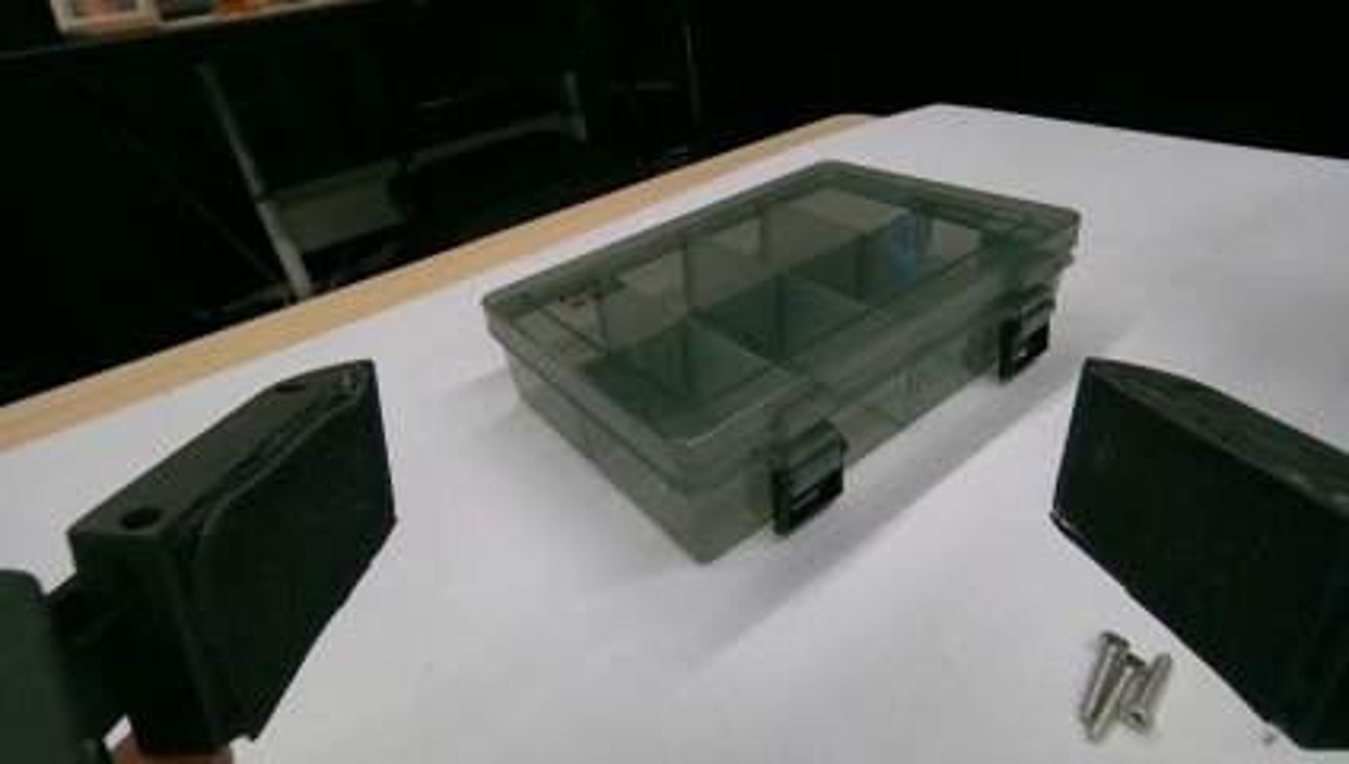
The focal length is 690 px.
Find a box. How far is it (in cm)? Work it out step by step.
Location: (752, 297)
Edges: (570, 440), (1073, 241)
Size in the image = √((1073 - 570)² + (440 - 241)²) = 541 px
Actual size ≈ 20.5 cm
Distance from the camera = focal length · actual size / size in the image = 690 · 20.5 / 541 = 26.1 cm
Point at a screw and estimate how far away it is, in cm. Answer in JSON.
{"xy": [1140, 708], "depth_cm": 15.9}
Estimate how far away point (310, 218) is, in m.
1.464
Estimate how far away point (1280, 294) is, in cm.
29.8
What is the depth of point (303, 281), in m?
1.492
